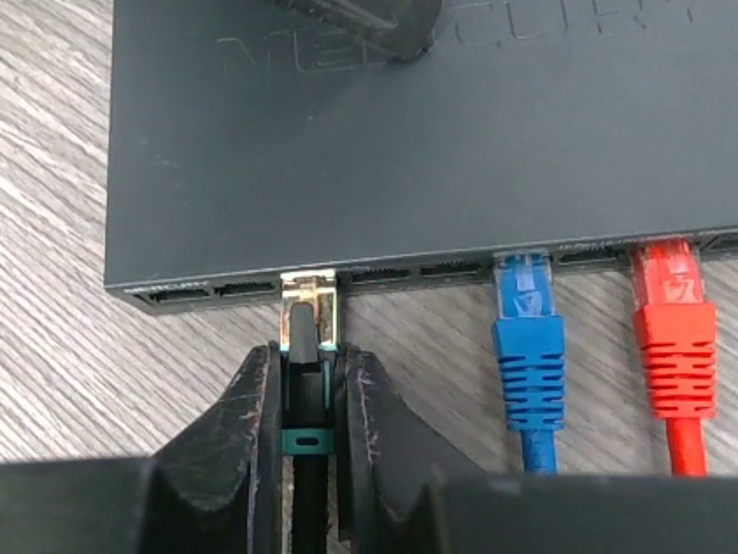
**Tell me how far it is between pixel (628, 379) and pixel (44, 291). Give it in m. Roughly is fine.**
Around 0.14 metres.

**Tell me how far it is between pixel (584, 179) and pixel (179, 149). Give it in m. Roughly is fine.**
Around 0.08 metres.

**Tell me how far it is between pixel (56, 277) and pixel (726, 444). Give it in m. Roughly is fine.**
Around 0.16 metres.

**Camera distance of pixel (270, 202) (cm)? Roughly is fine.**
It's 14 centimetres away.

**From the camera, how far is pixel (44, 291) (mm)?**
I'd say 165 millimetres.

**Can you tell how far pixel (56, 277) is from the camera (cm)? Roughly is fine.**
Estimated at 17 centimetres.

